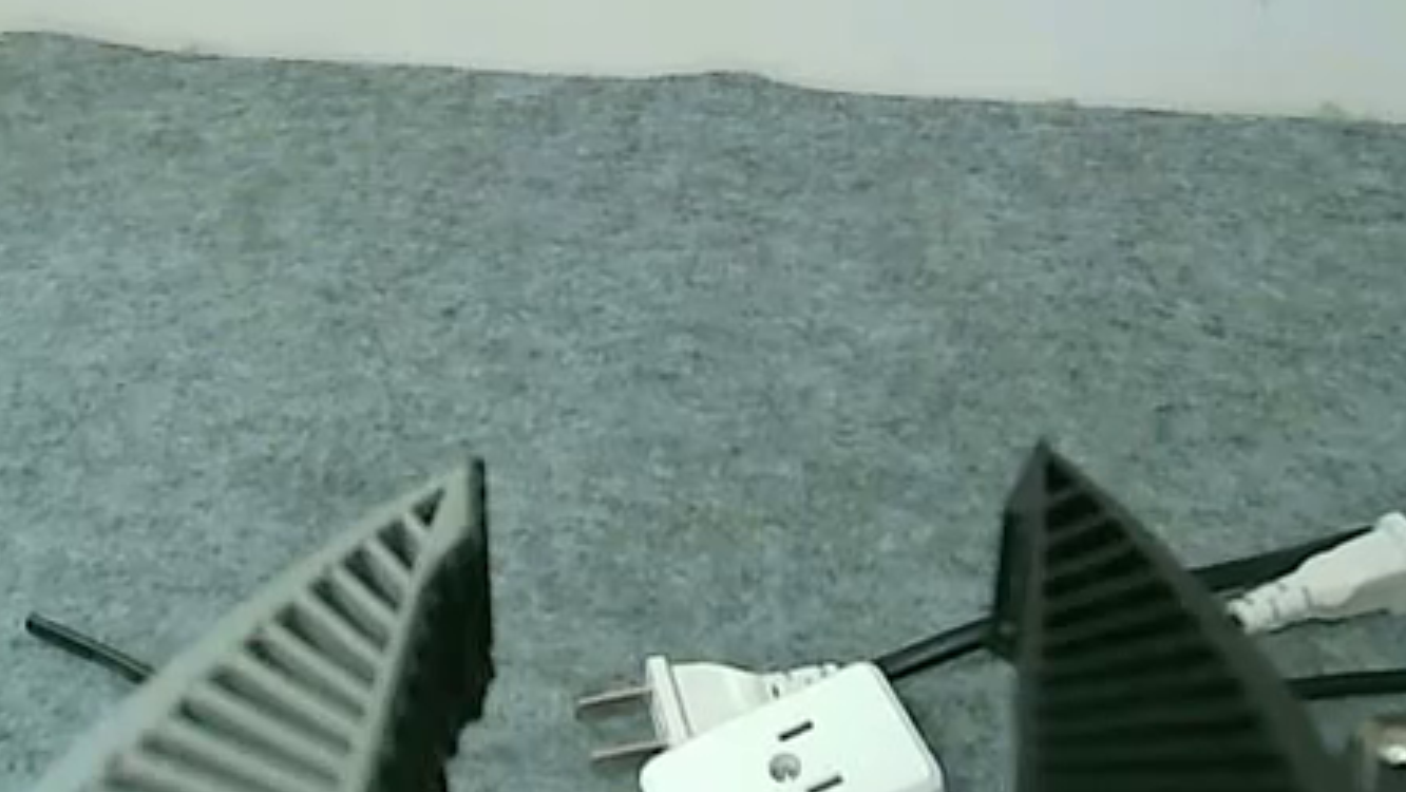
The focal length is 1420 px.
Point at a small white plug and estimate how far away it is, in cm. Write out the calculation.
Position in the image: (1385, 571)
Edges: (1343, 542), (1380, 609)
Span in the image = √((1380 - 1343)² + (609 - 542)²) = 77 px
Actual span ≈ 1.6 cm
Distance = focal length × actual span / span in the image = 1420 × 1.6 / 77 = 29.5 cm
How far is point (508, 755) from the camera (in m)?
0.28
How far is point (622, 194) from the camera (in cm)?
43.1
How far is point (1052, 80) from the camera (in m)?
0.46
